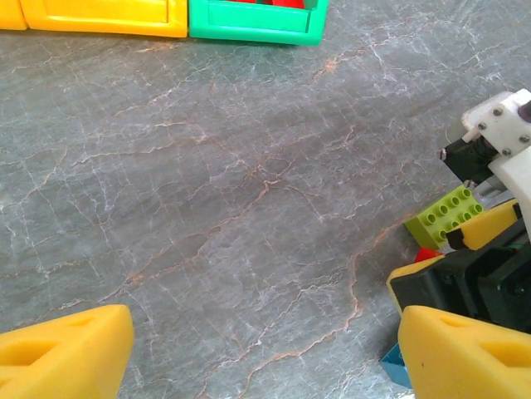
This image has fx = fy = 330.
Laterally, the lime brick seen at x=444, y=216 lies away from the gripper tips by 15.2 centimeters right.
The forward offset of the lime brick seen at x=444, y=216 from the gripper's fingertips along the gripper's axis is 17.5 centimeters.
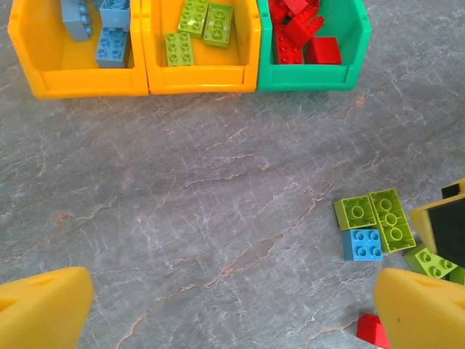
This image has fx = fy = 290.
Laterally, the lime bricks seen at x=393, y=218 lie away from the gripper tips by 17.4 centimeters right.
The forward offset of the lime bricks seen at x=393, y=218 from the gripper's fingertips along the gripper's axis is 18.9 centimeters.
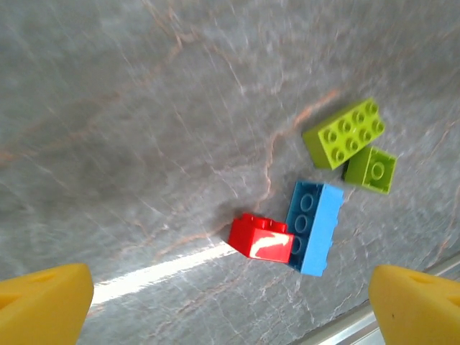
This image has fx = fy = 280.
Laterally, the blue lego seen at x=314, y=226 lies away from the gripper tips by 5.8 centimeters right.
The forward offset of the red lego seen at x=260, y=238 from the gripper's fingertips along the gripper's axis is 7.3 centimeters.
